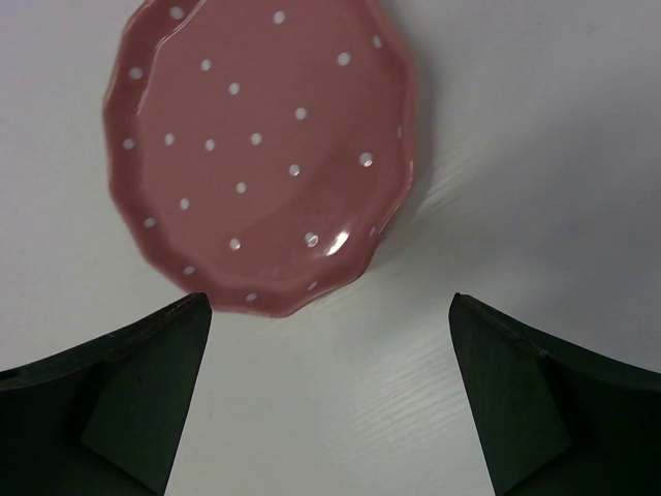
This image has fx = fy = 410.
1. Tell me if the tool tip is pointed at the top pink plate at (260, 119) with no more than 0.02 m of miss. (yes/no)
No
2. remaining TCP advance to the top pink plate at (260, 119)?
Something like 111 mm.
